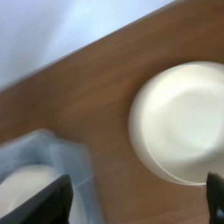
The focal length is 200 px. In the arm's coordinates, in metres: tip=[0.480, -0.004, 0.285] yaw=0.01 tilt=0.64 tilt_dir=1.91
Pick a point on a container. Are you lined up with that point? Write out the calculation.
Container: at (43, 149)
Going straight down, the gripper lands at: (172, 156)
Gap right in the picture ≈ -0.275 m
Gap up in the picture ≈ 0.010 m
Picture right, in the arm's axes = (cos(yaw), sin(yaw)) = (cos(0.01), sin(0.01)) = (1.000, 0.010)
Picture up, in the arm's axes = (-sin(yaw), cos(yaw)) = (-0.010, 1.000)
Move = gap right × picture right + gap up × picture up = -0.275 × (1.000, 0.010) + 0.010 × (-0.010, 1.000) = (-0.275, 0.007) m
New position = tip + move = (0.480, -0.004) + (-0.275, 0.007) = (0.205, 0.003) m
Length of the move = √((-0.275)² + 0.007²) = 0.275 m
Lined up (within 0.02 m)? 0.275 ≥ 0.02, so no
